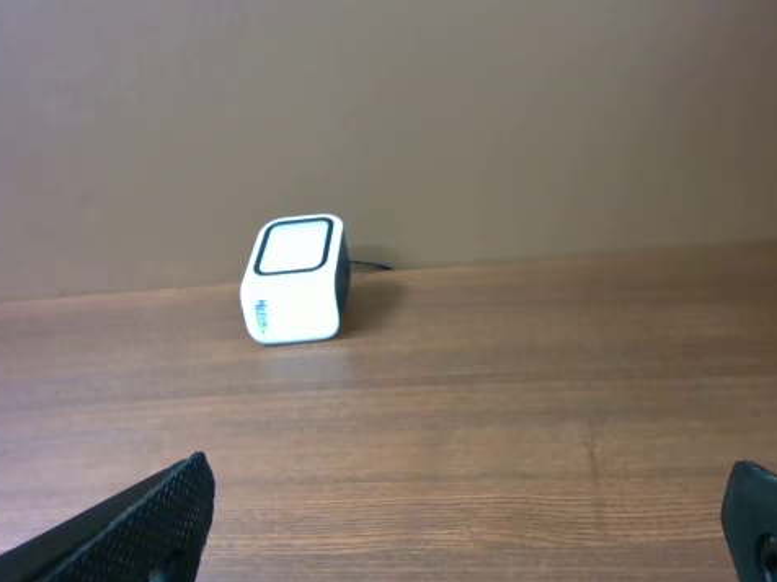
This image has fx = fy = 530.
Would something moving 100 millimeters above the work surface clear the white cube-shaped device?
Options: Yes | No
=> Yes
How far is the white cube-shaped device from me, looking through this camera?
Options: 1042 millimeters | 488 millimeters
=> 488 millimeters
